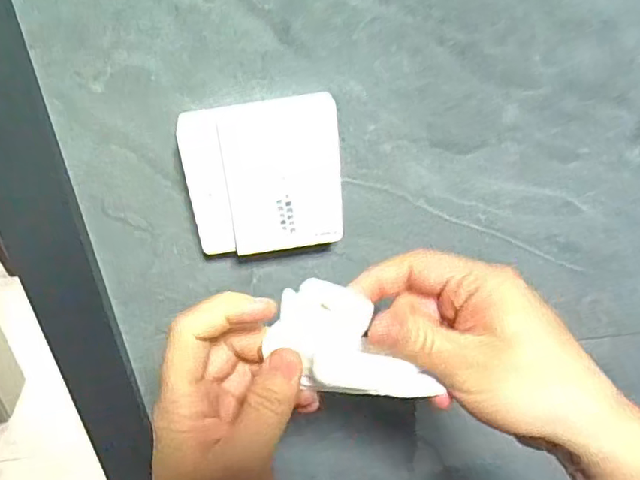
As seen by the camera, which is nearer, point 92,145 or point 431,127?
point 92,145

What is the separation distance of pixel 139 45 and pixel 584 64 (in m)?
0.24

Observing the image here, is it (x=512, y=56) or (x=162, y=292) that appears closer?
(x=512, y=56)

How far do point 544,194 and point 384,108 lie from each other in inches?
4.82

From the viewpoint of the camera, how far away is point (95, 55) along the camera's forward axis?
0.28m

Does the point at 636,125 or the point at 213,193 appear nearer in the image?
the point at 213,193

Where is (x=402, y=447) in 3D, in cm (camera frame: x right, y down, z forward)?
(7.0, 18.1, 48.8)

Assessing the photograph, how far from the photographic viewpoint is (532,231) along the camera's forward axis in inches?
15.06

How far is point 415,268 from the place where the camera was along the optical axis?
281 mm

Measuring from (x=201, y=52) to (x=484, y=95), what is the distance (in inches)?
6.19

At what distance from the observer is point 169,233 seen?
33.8 centimetres

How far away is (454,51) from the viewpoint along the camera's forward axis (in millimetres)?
313

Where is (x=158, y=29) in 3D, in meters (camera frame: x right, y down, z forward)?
(-0.082, -0.105, 0.279)

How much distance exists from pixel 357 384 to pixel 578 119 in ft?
0.68

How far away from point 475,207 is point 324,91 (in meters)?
0.12

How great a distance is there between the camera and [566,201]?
374mm

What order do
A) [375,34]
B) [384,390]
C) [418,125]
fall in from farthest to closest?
[418,125] > [375,34] > [384,390]

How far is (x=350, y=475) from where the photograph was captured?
49.5 centimetres

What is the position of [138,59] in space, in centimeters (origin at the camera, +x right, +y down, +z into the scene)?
(-9.4, -9.2, 28.4)

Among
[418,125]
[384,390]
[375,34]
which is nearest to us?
[384,390]

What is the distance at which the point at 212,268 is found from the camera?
14.05 inches

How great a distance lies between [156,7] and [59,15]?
47 millimetres

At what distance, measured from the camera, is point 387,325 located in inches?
9.89
